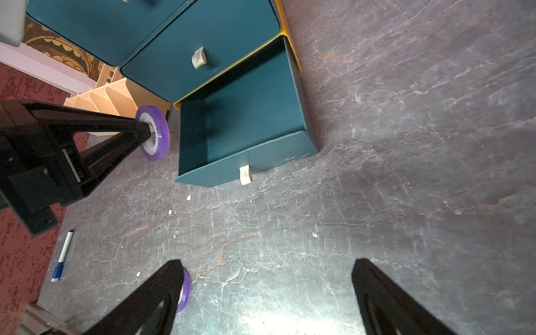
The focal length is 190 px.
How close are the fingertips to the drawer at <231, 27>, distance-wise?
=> around 21.6 cm
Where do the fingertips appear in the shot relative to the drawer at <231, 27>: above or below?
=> below
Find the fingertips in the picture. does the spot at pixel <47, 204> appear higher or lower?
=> higher
